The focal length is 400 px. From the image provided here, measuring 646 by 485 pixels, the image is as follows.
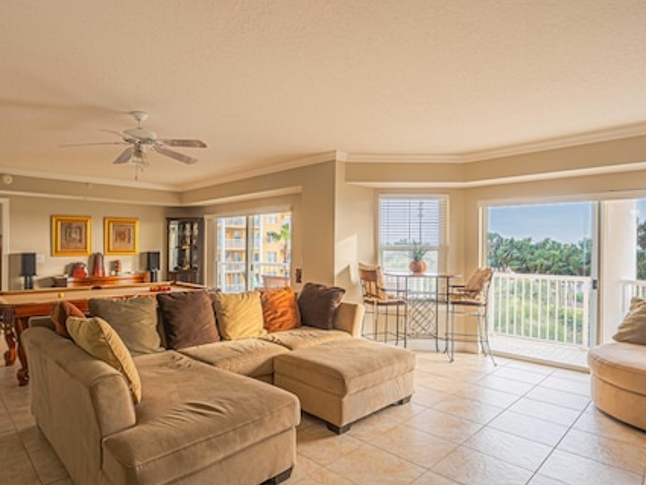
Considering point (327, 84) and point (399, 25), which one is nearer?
point (399, 25)

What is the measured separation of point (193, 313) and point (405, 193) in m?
3.39

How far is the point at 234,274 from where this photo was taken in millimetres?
7465

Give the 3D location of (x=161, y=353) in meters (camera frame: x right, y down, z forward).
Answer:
(-1.30, 0.89, 3.07)

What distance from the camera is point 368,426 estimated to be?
121 inches

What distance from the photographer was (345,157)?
507 centimetres

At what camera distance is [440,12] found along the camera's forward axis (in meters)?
2.05

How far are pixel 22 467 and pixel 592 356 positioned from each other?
4359 millimetres

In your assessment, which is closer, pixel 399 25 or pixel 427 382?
pixel 399 25

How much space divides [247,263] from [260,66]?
4.96 m

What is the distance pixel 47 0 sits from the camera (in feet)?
5.87

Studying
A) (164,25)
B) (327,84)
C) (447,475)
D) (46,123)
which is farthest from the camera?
(46,123)

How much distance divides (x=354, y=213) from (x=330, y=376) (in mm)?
2719

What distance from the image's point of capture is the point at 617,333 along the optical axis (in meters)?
4.08

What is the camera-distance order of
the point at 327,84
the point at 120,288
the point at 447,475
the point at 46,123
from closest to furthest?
the point at 447,475, the point at 327,84, the point at 46,123, the point at 120,288

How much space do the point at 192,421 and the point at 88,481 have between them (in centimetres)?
60

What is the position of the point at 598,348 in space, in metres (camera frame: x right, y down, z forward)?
(2.40, 0.95, 3.76)

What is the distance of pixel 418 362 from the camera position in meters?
4.83

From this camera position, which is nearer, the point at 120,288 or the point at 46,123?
the point at 46,123

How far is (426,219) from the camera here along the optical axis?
18.4 feet

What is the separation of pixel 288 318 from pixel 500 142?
301 centimetres

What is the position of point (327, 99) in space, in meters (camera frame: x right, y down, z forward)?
(0.02, -1.15, 3.24)

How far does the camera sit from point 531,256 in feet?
17.5
